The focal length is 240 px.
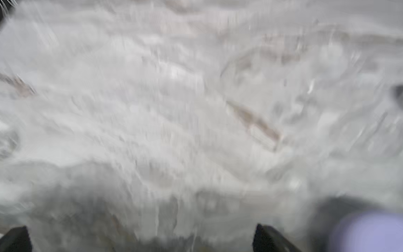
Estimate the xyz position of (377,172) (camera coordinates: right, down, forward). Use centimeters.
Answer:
(9.5, 2.3, 16.5)

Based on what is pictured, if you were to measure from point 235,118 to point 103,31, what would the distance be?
174mm

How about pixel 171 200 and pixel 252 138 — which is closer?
pixel 171 200

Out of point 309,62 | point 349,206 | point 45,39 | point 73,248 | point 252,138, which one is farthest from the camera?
point 45,39

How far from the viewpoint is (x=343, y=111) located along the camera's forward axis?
0.187m

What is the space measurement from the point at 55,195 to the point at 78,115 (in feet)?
0.207

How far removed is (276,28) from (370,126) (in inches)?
4.19

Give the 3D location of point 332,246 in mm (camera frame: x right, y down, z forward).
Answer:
(57, 51, 131)

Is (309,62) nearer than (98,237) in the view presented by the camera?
No

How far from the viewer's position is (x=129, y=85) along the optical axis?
0.199m

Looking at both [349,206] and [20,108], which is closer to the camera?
[349,206]

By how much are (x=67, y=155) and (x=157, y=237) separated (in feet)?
0.285

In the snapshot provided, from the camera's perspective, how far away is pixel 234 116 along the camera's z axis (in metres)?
0.183

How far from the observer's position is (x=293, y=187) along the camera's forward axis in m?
0.157

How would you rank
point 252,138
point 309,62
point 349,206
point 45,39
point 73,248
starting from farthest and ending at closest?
point 45,39 → point 309,62 → point 252,138 → point 349,206 → point 73,248

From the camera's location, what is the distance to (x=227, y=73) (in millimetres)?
206

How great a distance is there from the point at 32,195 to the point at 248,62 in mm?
195

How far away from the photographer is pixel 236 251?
0.137 m

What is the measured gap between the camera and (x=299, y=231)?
14.4 cm

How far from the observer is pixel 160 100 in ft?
0.623

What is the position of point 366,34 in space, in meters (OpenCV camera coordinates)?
(0.131, -0.072, 0.229)

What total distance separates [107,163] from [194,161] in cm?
6.2

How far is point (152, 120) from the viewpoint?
0.588 ft
